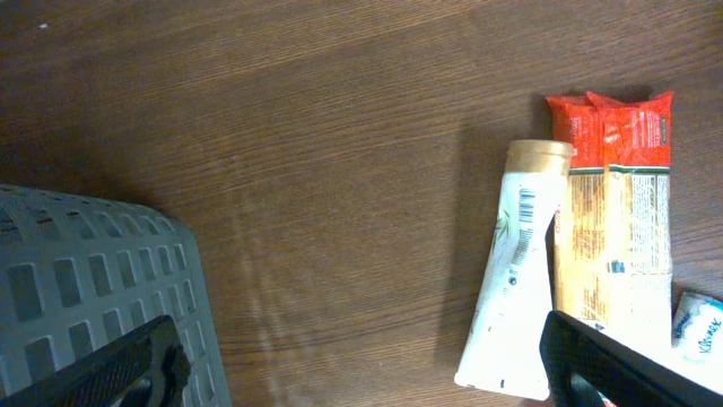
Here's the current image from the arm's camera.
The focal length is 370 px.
The sideways correction needed to align the end effector with the white tube is 11.7 cm to the right.
In the gripper's frame, the white tube sits relative to its pointing line, up or down, at 18.6 cm down.
The TCP must translate sideways to align with the grey slotted basket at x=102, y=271, by 15.8 cm to the left.
The side offset from the fingertips to the long package at x=613, y=269 works out to 19.8 cm to the right.
For the fingertips to be even with the long package at x=613, y=269, the arm must advance 16.4 cm.
